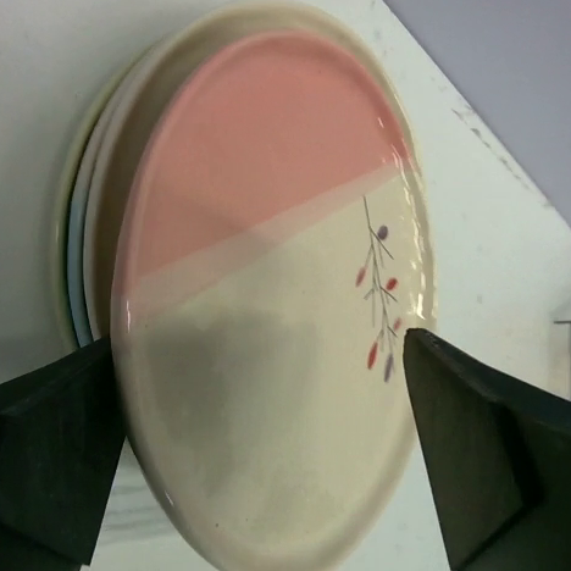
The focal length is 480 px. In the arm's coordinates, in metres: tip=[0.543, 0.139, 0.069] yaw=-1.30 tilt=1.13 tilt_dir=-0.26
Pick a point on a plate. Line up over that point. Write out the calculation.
Plate: pixel (275, 258)
Where the gripper would land: (235, 335)
Gap right in the image ≈ 0.020 m
Gap up in the image ≈ 0.028 m
Image right, in the arm's axes = (cos(yaw), sin(yaw)) = (cos(-1.30), sin(-1.30)) = (0.267, -0.964)
Image up, in the arm's axes = (-sin(yaw), cos(yaw)) = (0.964, 0.267)
Move = gap right × image right + gap up × image up = 0.020 × (0.267, -0.964) + 0.028 × (0.964, 0.267) = (0.032, -0.012) m
Goal = tip + move = (0.543, 0.139) + (0.032, -0.012) = (0.575, 0.127) m
Length of the move = √(0.032² + (-0.012)²) = 0.034 m
Already lined up (within 0.02 m)? 0.034 ≥ 0.02, so no
